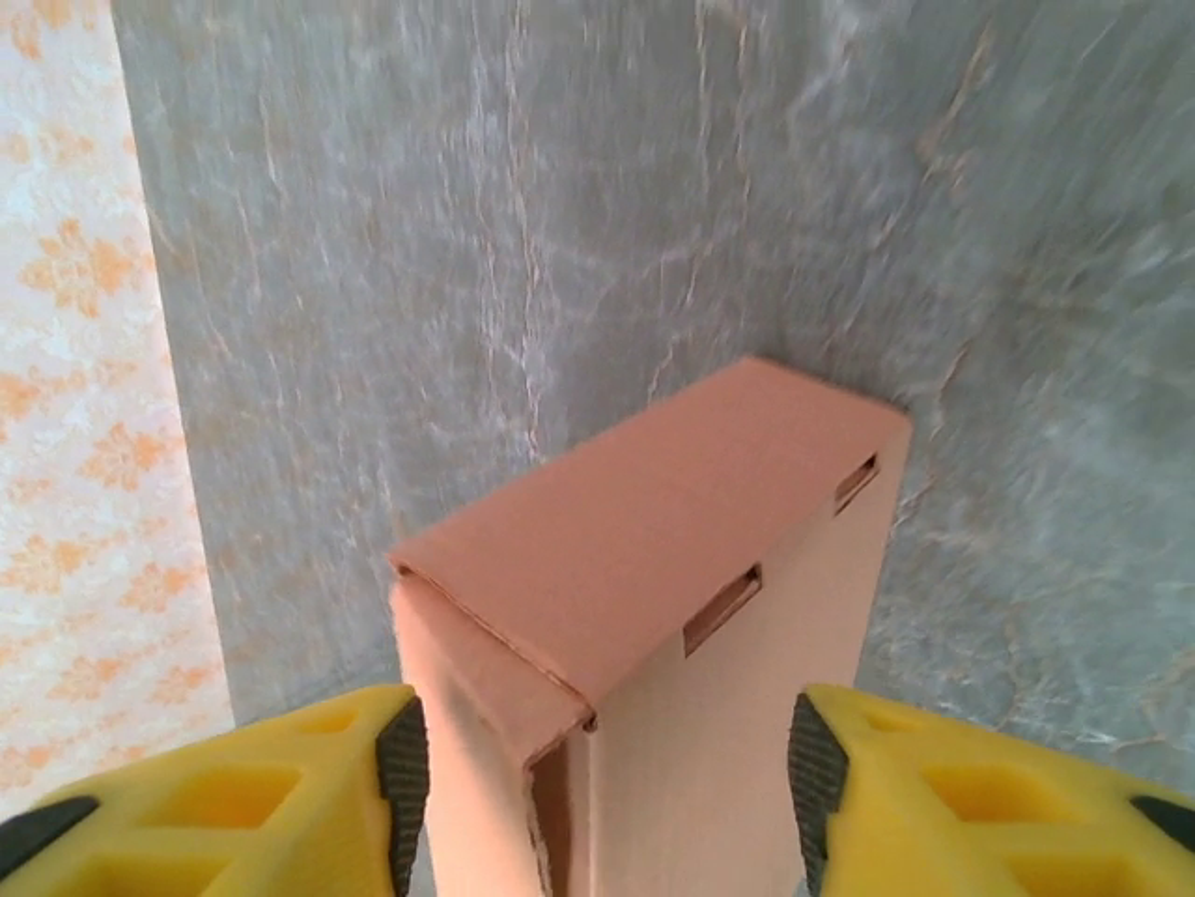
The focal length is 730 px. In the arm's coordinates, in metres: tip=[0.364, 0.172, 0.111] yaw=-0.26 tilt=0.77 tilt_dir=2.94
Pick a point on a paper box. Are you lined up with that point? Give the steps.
Paper box: at (654, 542)
Spot straight below the gripper: (608, 717)
Error right in the picture: about -0.012 m (measured in the arm's xy plane; from this camera angle, the point appears right of the landing spot)
Error up in the picture: about 0.008 m
Picture right, in the arm's axes = (cos(yaw), sin(yaw)) = (cos(-0.26), sin(-0.26)) = (0.966, -0.257)
Picture up, in the arm's axes = (-sin(yaw), cos(yaw)) = (0.257, 0.966)
Move = error right * picture right + error up * picture up = -0.012 * (0.966, -0.257) + 0.008 * (0.257, 0.966) = (-0.010, 0.011) m
Target = tip + move = (0.364, 0.172) + (-0.010, 0.011) = (0.354, 0.183) m
Length of the move = sqrt((-0.010)^2 + 0.011^2) = 0.015 m
Lined up (within 0.02 m)? 0.015 < 0.02, so yes
